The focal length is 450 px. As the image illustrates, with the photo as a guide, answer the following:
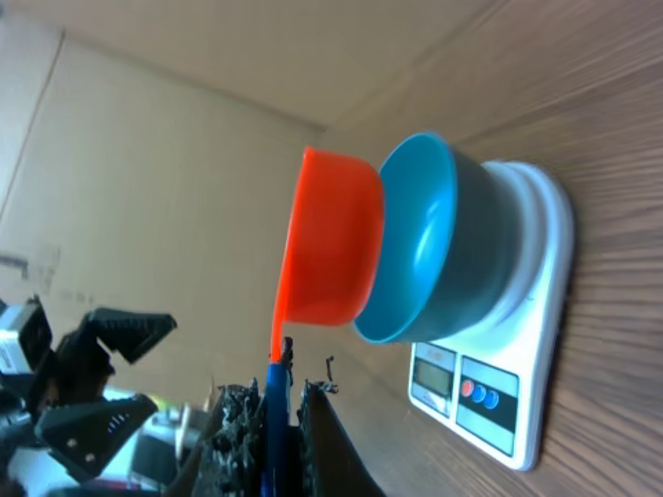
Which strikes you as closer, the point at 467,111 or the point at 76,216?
the point at 467,111

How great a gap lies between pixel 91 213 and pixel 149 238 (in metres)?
0.143

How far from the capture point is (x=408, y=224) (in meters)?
0.433

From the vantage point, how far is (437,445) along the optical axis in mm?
406

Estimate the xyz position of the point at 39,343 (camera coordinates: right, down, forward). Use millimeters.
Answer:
(-235, 76, 339)

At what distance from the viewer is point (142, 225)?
3.393ft

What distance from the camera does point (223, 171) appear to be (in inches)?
42.55

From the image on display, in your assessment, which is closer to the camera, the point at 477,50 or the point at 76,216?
the point at 477,50

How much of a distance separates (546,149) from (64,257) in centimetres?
100.5

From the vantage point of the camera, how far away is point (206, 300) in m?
1.095

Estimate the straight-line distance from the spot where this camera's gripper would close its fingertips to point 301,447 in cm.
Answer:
2.6

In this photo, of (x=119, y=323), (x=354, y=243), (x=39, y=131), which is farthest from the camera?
(x=39, y=131)

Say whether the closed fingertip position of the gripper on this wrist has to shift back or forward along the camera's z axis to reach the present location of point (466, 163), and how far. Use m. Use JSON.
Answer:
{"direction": "forward", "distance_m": 0.208}

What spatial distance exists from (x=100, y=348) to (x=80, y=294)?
2.329 feet

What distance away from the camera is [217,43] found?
2.610ft

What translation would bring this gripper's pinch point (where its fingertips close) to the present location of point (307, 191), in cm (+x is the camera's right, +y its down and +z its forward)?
(0.2, -5.1, 3.3)

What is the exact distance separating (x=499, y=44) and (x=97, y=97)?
2.890 ft

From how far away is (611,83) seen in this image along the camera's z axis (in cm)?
33.5

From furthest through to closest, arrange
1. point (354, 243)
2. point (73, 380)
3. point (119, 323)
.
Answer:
point (119, 323) → point (73, 380) → point (354, 243)

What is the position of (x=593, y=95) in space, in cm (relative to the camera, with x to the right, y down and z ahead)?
(19.1, -11.2, 34.7)

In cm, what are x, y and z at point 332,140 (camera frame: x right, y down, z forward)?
(-0.1, -24.7, 102.5)

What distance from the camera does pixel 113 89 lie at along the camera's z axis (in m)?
0.990

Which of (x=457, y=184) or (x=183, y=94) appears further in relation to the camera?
(x=183, y=94)

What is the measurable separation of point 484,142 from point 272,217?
73.4 cm

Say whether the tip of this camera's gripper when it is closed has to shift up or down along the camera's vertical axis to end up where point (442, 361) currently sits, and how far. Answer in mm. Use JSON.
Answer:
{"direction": "down", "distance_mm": 62}

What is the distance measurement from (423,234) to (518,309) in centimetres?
12.7

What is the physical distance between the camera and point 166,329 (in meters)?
0.408
